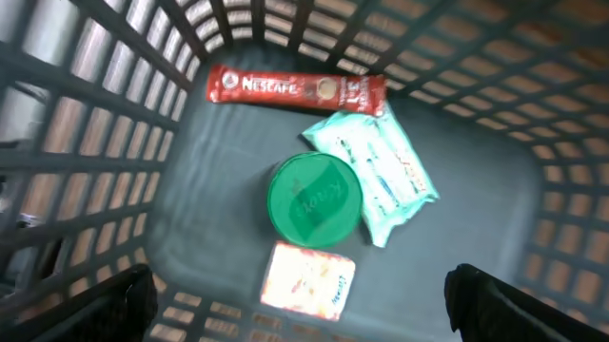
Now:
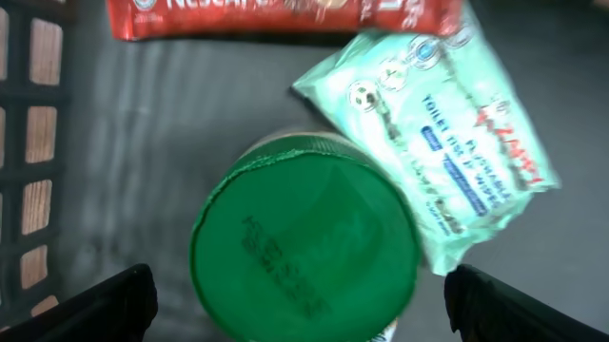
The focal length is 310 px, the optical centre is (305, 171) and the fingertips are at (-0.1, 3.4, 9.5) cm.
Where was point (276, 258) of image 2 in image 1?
[304, 197]
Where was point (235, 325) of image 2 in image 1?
[283, 229]
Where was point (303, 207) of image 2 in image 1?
[317, 176]
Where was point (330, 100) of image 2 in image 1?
[321, 141]
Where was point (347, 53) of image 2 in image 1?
[331, 120]
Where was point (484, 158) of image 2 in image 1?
[398, 176]
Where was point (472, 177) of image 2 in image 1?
[392, 186]
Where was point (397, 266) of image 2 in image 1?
[354, 205]
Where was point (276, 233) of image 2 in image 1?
[305, 186]
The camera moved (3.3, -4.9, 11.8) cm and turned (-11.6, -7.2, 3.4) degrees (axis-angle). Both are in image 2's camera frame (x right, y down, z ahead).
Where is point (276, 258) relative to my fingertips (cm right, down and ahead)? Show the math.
Match in image 1: (304, 197)
Lens distortion: small
Without the rotation = (304, 197) rotated by (11.6, 7.2, -3.4) degrees = (343, 133)
Disparity in y = 133 − 258 = -125 px
Pixels from centre = 133 − 171 = -38 px
Depth = (focal length × move down − pixels from centre × move ahead) / disparity = (310 × (-4.9) − (-38) × 11.8) / (-125) = (-1519 − (-448.4)) / (-125) = -1070.6 / (-125) = 8.6 cm
Right of the camera = (x − centre x) × depth / focal length = (276 − 305) × 8.6 / 310 = -0.8 cm
Down from the camera = (y − centre y) × depth / focal length = (258 − 171) × 8.6 / 310 = 2.4 cm
Offset = (right, down, depth) − fingertips = (-0.8, 2.4, 8.6) − (-0.1, 3.4, 9.5) = (-0.7, -1.0, -0.9) cm
If I closed now, would that point be between the fingertips? maybe
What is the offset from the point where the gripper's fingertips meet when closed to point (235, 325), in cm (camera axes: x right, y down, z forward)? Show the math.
Match in image 1: (283, 229)
Lens distortion: small
Without the rotation = (283, 229) rotated by (11.6, 7.2, -3.4) degrees = (324, 166)
Disparity in y = 166 − 325 = -159 px
Pixels from centre = 166 − 171 = -5 px
Depth = (focal length × move down − pixels from centre × move ahead) / disparity = (310 × (-4.9) − (-5) × 11.8) / (-159) = (-1519 − (-59)) / (-159) = -1460 / (-159) = 9.2 cm
Right of the camera = (x − centre x) × depth / focal length = (235 − 305) × 9.2 / 310 = -2.1 cm
Down from the camera = (y − centre y) × depth / focal length = (325 − 171) × 9.2 / 310 = 4.6 cm
Offset = (right, down, depth) − fingertips = (-2.1, 4.6, 9.2) − (-0.1, 3.4, 9.5) = (-2.0, 1.2, -0.3) cm
If I closed now, would that point be between the fingertips? yes
